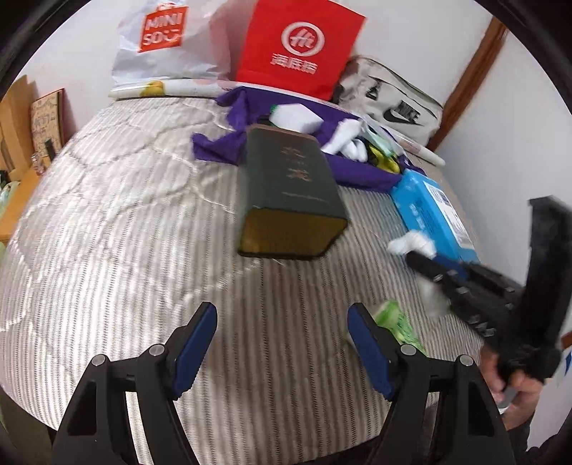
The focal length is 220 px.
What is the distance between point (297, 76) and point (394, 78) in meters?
0.254

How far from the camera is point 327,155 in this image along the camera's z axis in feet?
0.808

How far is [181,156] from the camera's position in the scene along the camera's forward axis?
232 mm

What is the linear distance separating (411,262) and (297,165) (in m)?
0.132

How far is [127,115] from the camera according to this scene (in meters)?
0.253

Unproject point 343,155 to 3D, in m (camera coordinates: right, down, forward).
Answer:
(0.090, -0.138, 0.296)

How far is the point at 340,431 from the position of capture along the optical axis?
4.98 inches

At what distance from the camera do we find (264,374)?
14.1cm

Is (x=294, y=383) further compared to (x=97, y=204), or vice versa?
(x=97, y=204)

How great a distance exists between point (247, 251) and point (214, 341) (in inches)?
3.01

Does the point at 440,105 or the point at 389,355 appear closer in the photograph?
the point at 389,355

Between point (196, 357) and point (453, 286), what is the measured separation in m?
0.173

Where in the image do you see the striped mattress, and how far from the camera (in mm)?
[125,215], 170 mm

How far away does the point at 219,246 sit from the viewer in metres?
0.185

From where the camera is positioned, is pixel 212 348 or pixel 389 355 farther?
pixel 212 348

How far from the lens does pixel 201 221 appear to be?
0.632ft

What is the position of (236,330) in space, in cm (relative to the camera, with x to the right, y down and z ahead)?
(-3.4, 6.1, 15.2)

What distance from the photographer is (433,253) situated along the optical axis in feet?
0.560
